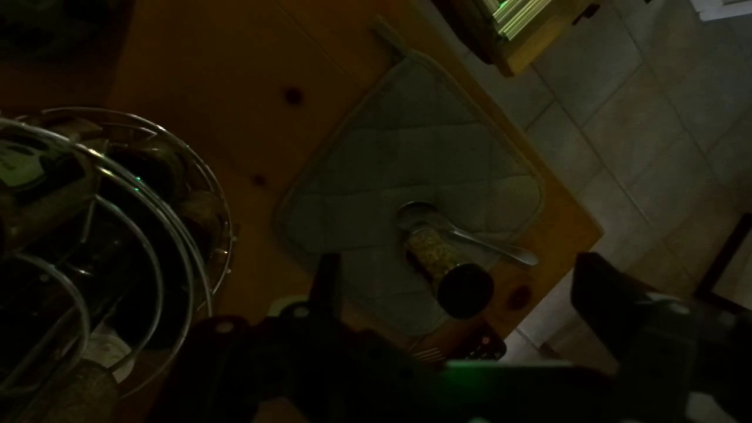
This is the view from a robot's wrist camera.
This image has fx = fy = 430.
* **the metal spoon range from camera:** 0.393 metres
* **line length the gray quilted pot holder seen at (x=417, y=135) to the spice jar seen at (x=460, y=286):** 0.137 metres
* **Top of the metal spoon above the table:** 0.018 metres
